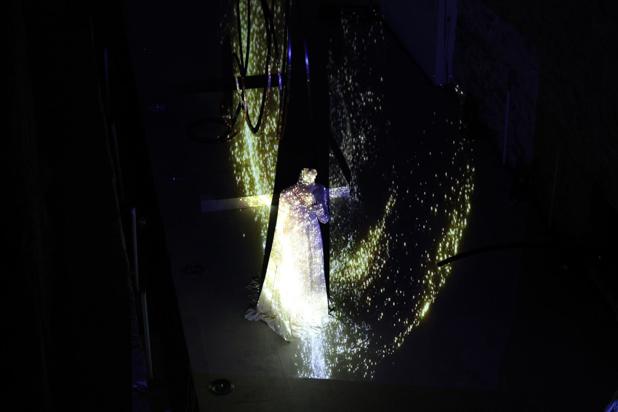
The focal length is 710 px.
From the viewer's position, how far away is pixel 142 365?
6.63 feet

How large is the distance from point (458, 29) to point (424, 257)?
12.2 feet

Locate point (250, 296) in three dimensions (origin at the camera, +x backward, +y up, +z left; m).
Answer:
(-5.82, -0.74, 0.49)

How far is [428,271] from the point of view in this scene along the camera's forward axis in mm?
6180

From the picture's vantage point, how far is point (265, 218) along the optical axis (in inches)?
270

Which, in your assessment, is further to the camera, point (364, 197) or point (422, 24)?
point (422, 24)

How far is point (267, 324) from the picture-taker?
5520mm

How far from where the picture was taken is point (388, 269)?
6.19 metres

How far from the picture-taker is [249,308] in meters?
5.67

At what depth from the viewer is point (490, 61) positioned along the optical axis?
793 cm

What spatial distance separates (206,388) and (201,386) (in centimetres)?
4

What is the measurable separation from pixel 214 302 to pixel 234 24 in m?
6.64

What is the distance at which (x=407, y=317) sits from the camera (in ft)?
18.5

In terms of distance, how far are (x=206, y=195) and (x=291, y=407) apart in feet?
9.59

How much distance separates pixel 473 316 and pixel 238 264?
2.04 metres

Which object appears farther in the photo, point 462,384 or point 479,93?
point 479,93

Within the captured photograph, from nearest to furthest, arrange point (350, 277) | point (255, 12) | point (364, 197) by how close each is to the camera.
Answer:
point (350, 277), point (364, 197), point (255, 12)

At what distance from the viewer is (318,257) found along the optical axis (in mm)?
5293

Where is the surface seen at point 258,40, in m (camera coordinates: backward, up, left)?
(-10.44, 2.45, 0.75)

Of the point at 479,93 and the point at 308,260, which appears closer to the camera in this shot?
the point at 308,260

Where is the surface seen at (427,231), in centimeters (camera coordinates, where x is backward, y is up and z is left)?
(-667, -24, -112)

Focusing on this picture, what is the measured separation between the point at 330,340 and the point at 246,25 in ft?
23.1

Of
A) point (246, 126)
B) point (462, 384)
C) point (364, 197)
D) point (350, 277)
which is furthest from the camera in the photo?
point (246, 126)
